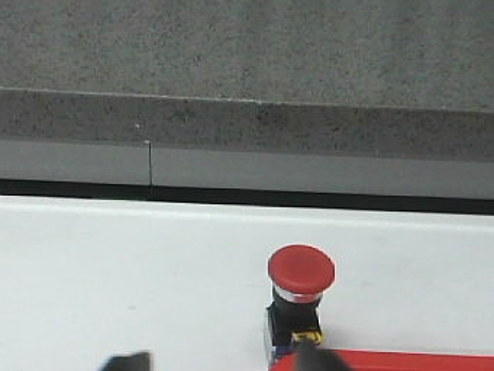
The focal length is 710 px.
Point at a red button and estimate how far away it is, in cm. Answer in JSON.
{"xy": [299, 268], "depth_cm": 40.2}
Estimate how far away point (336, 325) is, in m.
0.471
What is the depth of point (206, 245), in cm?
52.8
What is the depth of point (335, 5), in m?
0.640
